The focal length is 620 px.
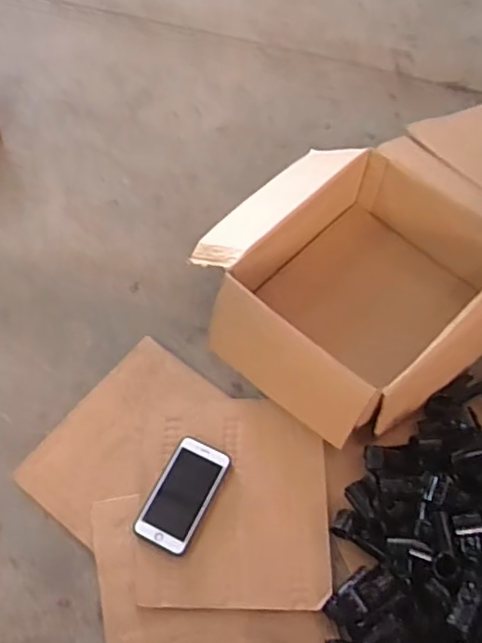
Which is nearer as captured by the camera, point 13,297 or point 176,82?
point 13,297

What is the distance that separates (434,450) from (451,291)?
0.24 metres

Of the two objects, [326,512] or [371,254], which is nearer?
[326,512]

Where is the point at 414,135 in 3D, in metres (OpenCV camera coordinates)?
(0.277, -0.295, 1.085)

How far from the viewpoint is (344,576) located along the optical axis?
31.31 inches

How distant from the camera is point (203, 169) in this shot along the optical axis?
1.15m

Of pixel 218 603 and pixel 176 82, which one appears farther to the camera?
pixel 176 82

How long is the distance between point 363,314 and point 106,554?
53.5 centimetres

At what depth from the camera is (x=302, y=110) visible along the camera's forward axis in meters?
1.27

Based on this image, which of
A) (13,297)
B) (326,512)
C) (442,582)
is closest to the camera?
(442,582)

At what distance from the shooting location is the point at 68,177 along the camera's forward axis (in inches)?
44.78

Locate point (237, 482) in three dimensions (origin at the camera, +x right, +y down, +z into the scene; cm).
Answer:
(-0.5, 22.9, 85.8)

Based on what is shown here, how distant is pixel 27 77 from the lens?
127.6 cm

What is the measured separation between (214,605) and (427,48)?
1196 millimetres

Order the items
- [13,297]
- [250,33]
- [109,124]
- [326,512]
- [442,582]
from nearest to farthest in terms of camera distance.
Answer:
[442,582] → [326,512] → [13,297] → [109,124] → [250,33]

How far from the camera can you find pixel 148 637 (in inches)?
29.19

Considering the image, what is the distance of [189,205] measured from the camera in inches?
43.47

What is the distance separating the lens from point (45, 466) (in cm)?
84.8

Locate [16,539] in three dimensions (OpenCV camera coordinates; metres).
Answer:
(-0.311, 0.301, 0.803)

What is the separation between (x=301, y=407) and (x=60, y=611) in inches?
16.98

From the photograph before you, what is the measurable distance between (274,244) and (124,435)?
0.36m

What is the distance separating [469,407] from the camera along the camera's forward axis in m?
0.92

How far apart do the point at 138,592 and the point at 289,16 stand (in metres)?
1.20
